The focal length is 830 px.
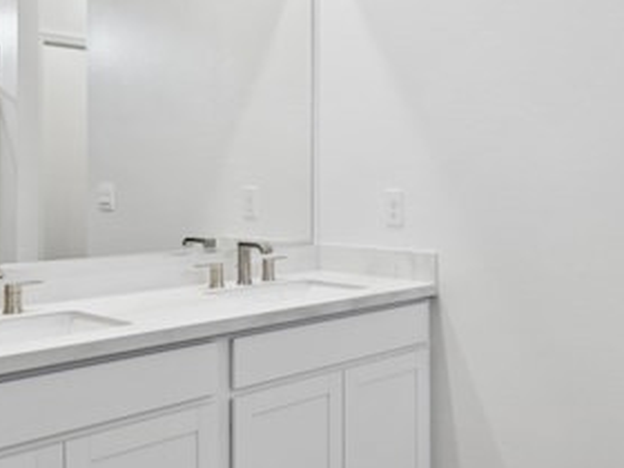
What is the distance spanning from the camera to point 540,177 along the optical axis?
7.78ft

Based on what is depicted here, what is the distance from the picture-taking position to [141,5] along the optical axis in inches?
102

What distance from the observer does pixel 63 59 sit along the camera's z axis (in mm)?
2437

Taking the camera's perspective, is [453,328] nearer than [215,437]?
No

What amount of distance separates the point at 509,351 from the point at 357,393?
47 centimetres

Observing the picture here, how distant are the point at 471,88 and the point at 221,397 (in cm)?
118

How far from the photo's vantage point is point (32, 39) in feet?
7.74

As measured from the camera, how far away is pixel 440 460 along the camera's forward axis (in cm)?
271

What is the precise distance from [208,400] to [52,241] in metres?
0.67

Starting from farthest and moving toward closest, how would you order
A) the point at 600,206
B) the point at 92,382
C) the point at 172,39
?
the point at 172,39
the point at 600,206
the point at 92,382

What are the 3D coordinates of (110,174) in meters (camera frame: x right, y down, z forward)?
(-0.58, -0.18, 2.53)

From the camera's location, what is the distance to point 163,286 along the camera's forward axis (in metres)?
2.65

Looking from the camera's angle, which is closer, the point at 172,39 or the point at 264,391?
the point at 264,391

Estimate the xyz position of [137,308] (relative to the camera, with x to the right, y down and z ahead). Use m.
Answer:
(-0.45, 0.19, 2.29)

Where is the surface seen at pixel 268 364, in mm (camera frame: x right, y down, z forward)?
(-103, 327, 2189)

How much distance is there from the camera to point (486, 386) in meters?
2.55

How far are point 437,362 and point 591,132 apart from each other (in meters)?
0.90

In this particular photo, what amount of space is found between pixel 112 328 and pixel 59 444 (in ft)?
1.00

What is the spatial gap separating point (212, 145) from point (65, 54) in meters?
0.54

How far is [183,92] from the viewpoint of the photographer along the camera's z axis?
2.70 m

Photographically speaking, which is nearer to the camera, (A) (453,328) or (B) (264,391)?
(B) (264,391)

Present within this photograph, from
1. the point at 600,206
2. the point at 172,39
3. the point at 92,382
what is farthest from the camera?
the point at 172,39

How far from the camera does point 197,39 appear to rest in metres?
2.73
